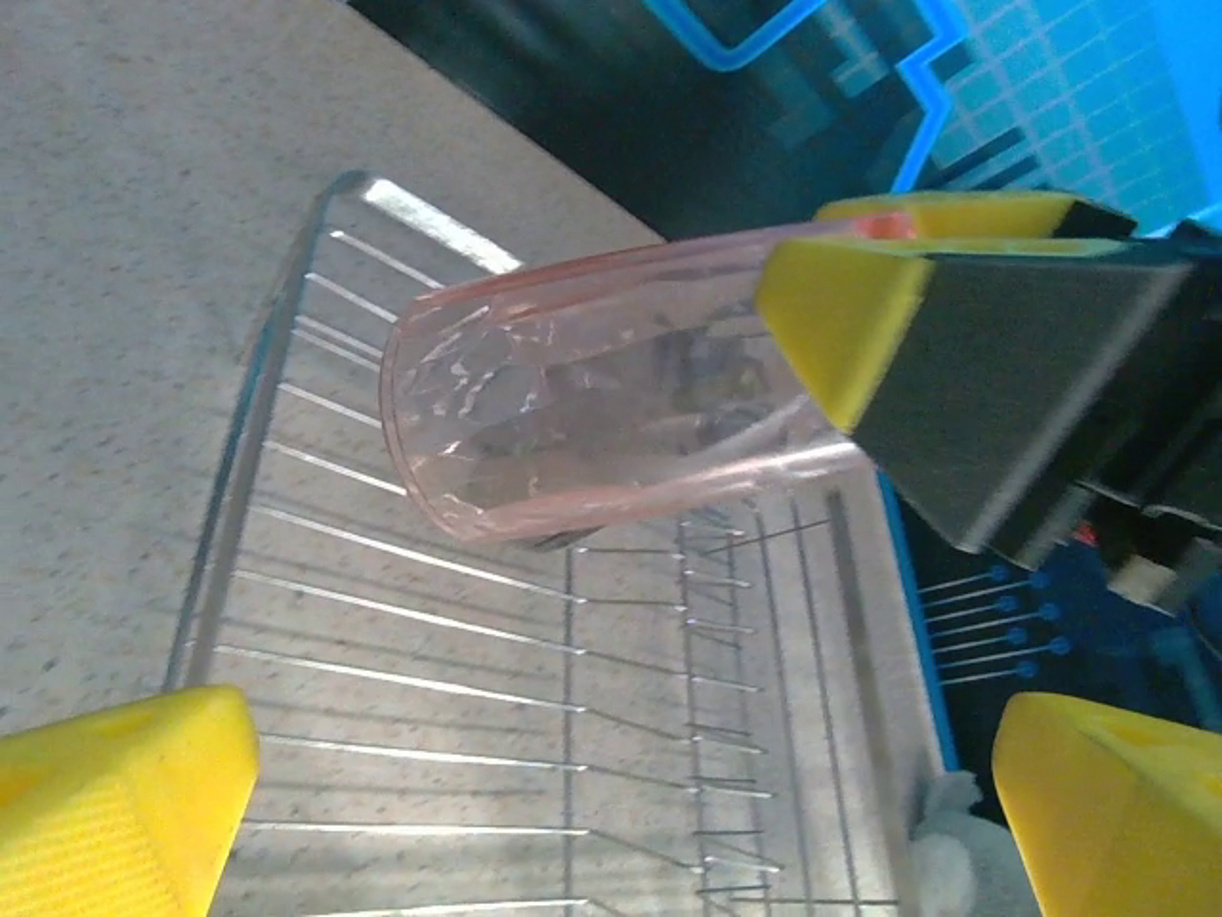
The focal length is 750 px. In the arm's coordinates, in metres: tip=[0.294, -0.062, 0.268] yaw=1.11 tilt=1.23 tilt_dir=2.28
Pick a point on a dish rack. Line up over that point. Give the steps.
Dish rack: at (638, 721)
Spot straight below the gripper: (39, 852)
Offset right in the picture ≈ 0.290 m
Offset up in the picture ≈ 0.096 m
Picture right, in the arm's axes = (cos(yaw), sin(yaw)) = (cos(1.11), sin(1.11)) = (0.445, 0.896)
Picture up, in the arm's axes = (-sin(yaw), cos(yaw)) = (-0.896, 0.445)
Move = offset right * picture right + offset up * picture up = 0.290 * (0.445, 0.896) + 0.096 * (-0.896, 0.445) = (0.043, 0.303) m
New position = tip + move = (0.294, -0.062) + (0.043, 0.303) = (0.337, 0.241) m
Distance to move = sqrt(0.043^2 + 0.303^2) = 0.306 m
Lined up already (within 0.02 m)? 0.306 >= 0.02, so no
